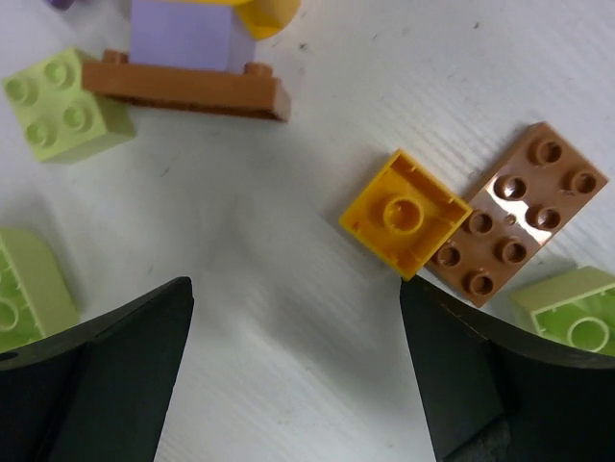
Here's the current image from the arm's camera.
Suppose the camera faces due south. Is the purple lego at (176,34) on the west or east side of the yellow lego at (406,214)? east
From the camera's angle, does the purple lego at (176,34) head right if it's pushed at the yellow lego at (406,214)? yes
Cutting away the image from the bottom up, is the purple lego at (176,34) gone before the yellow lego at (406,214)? no
